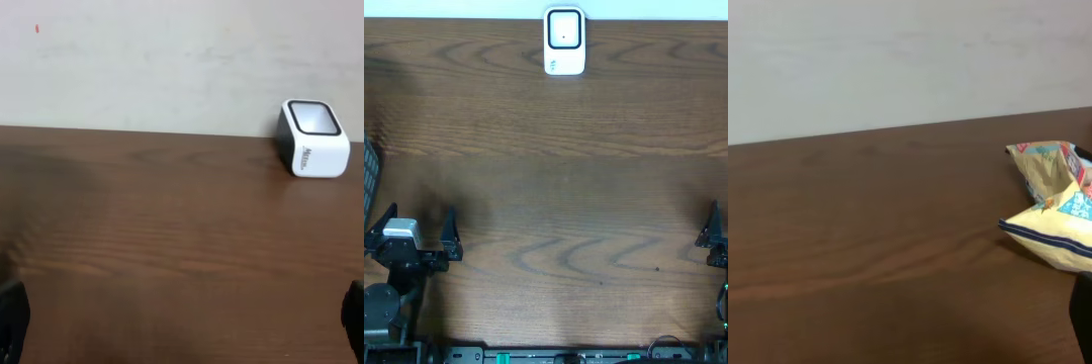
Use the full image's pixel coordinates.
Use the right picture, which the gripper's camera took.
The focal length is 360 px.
After a 13 inches push forward along its pointing axis, is the end effector still shy of the yellow bag at column 1083, row 231? Answer: No.
What left-right shift would put the TCP in line with the yellow bag at column 1083, row 231? Round it. Answer: 6 inches right.
